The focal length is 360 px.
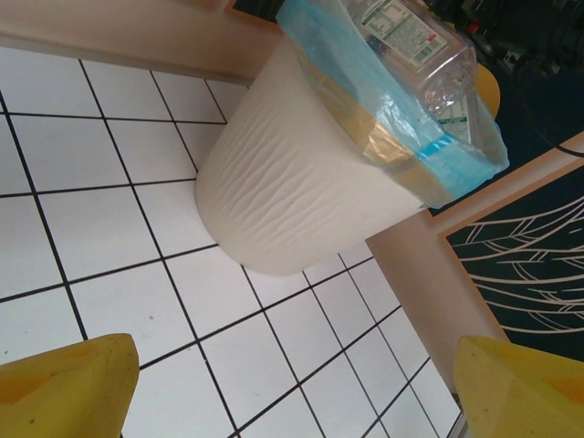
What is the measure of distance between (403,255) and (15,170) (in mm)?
622

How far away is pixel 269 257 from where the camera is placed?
0.448 m

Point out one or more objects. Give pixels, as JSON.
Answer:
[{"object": "clear bottle", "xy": [411, 46]}]

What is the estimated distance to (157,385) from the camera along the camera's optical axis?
34.3 centimetres

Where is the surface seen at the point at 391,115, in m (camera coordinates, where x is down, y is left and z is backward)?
(-0.078, -0.075, -0.267)

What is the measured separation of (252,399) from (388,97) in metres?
0.335

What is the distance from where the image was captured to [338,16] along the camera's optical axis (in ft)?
0.888

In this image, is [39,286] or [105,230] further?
[105,230]

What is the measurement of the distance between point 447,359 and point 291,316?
1.248ft

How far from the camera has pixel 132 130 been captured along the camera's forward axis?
473 mm

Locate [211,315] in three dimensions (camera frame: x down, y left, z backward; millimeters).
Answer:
(108, 91, -414)

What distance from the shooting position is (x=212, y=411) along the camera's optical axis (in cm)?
36.2

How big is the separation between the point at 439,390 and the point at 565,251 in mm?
298

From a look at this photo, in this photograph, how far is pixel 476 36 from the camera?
0.845 feet

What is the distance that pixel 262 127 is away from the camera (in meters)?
0.338

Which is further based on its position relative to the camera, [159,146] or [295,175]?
[159,146]

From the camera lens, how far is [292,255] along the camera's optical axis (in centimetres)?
43.8

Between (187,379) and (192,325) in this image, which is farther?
(192,325)
